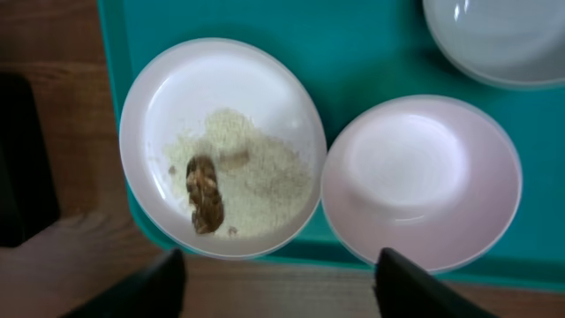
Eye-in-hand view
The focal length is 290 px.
**Question:** so where's the mottled brown food scrap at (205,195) relative to the camera? x, y, z please, in meters, axes x forward, y left, z up.
**Answer:** (0.249, 0.065, -0.033)

